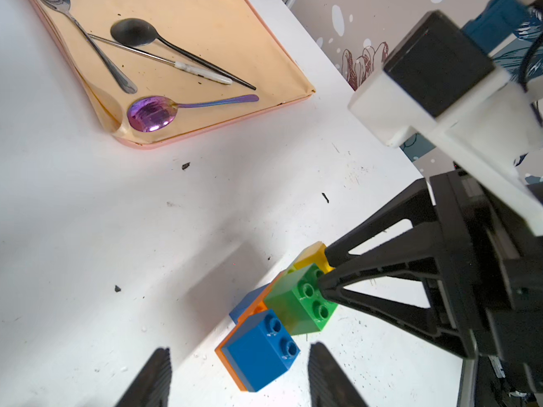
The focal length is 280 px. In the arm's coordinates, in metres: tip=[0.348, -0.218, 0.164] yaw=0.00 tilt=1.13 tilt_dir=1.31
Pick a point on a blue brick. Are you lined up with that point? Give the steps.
Blue brick: pixel (258, 351)
Spot straight below the gripper: (142, 379)
Error right in the picture: about 0.052 m
Error up in the picture: about 0.011 m
Picture right, in the arm's axes = (cos(yaw), sin(yaw)) = (cos(0.00), sin(0.00)) = (1.000, 0.000)
Picture up, in the arm's axes = (-sin(yaw), cos(yaw)) = (0.000, 1.000)
Move = error right * picture right + error up * picture up = 0.052 * (1.000, 0.000) + 0.011 * (0.000, 1.000) = (0.052, 0.011) m
Goal = tip + move = (0.348, -0.218) + (0.052, 0.011) = (0.400, -0.207) m
Length of the move = sqrt(0.052^2 + 0.011^2) = 0.053 m
Lined up (within 0.02 m)? 0.053 >= 0.02, so no
